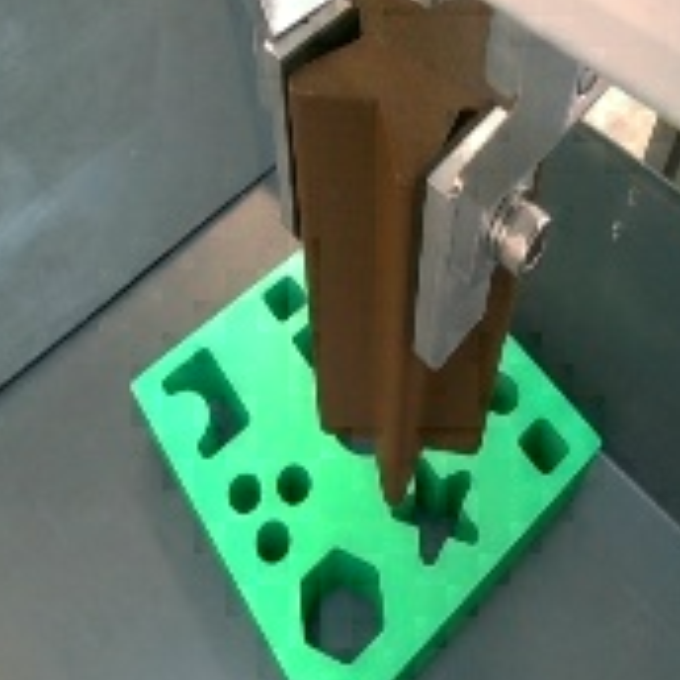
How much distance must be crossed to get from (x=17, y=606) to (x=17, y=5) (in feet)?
1.13

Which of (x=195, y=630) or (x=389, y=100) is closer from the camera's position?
(x=389, y=100)

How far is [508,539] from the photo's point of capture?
374 millimetres

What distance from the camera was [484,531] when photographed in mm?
376

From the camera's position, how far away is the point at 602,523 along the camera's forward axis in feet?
1.42

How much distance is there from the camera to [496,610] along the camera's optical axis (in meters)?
0.40

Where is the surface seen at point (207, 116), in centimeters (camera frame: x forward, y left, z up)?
(57.2, 12.0, 15.2)

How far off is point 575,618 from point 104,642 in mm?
312

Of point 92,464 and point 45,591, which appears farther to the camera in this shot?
point 92,464

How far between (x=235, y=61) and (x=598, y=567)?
448 millimetres

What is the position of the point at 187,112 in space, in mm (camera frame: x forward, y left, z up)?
(563, 136, 152)

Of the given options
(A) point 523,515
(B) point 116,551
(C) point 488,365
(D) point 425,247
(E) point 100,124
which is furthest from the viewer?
(E) point 100,124

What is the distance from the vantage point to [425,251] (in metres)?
0.12

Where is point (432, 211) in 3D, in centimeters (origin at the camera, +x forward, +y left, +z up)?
(11.7, -1.7, 1.8)

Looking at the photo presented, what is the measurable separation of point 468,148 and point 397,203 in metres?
0.01

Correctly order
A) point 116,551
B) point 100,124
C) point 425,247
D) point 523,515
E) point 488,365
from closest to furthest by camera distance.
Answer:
point 425,247
point 488,365
point 523,515
point 116,551
point 100,124

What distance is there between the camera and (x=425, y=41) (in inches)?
5.54

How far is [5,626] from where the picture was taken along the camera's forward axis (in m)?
0.40

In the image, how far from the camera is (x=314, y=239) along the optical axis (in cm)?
15.0

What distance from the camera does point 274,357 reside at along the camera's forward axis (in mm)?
439

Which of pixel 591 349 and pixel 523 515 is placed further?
pixel 591 349

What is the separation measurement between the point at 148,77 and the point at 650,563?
0.49 metres
